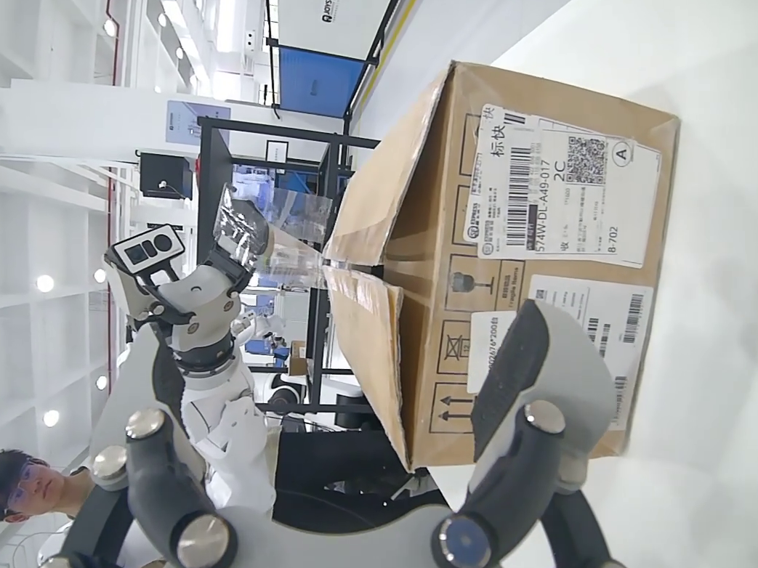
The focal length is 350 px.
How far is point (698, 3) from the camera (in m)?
0.194
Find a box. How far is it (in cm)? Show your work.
Pixel: (417, 335)
Endpoints: (456, 464), (524, 75)
Size in pixels = √((524 - 456)² + (464 - 75)²) = 395 px
Real size ≈ 23.5 cm
Distance from the camera = focal length × real size / size in pixels = 350 × 23.5 / 395 = 20.8 cm
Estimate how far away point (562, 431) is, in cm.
7.1
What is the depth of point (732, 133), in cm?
18.1
